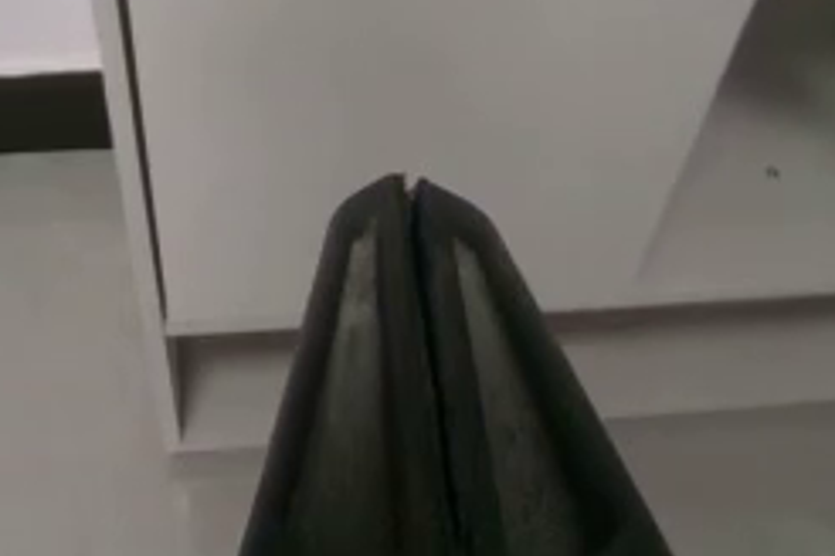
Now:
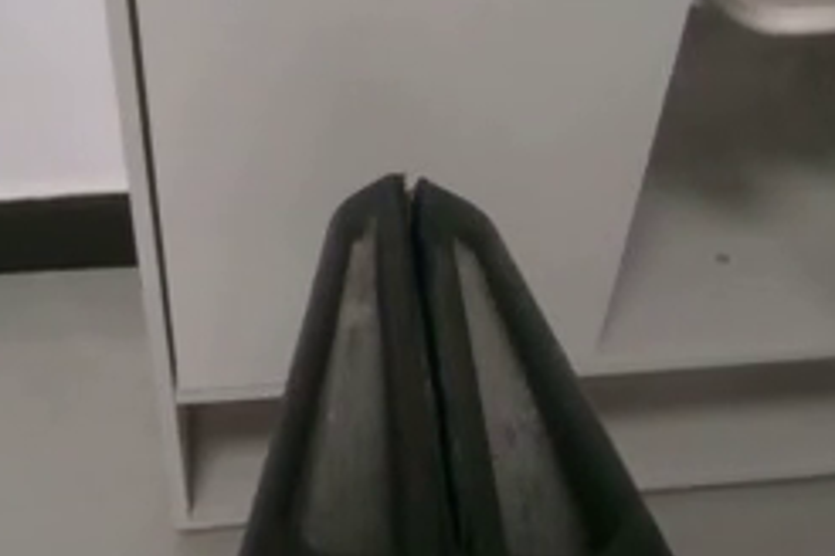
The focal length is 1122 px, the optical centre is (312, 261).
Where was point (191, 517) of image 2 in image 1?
[183, 441]
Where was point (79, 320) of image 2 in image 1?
[60, 211]
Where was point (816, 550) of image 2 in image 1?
out of view
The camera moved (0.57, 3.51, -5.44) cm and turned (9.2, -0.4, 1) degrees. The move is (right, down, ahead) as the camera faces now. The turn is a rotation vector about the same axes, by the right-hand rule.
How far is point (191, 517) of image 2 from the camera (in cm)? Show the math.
In image 1: (183, 441)
Lens distortion: small
Without the rotation = (183, 441) rotated by (-9.2, 0.4, -1) degrees = (191, 634)
Shift in y = 634 - 517 = 117 px
Pixels from centre = 634 - 261 = 373 px
Depth = (focal length · move down - pixels from centre · move ahead) / shift = (1122 · 3.51 - 373 · (-5.44)) / 117 = (3938.22 - (-2029.12)) / 117 = 5967.34 / 117 = 51.0 cm
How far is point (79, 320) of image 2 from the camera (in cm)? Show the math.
In image 1: (60, 211)
Lens distortion: small
Without the rotation = (60, 211) rotated by (-9.2, 0.4, -1) degrees = (67, 396)
Shift in y = 396 - 320 = 76 px
Pixels from centre = 396 - 261 = 135 px
Depth = (focal length · move down - pixels from centre · move ahead) / shift = (1122 · 3.51 - 135 · (-5.44)) / 76 = (3938.22 - (-734.4)) / 76 = 4672.62 / 76 = 61.5 cm
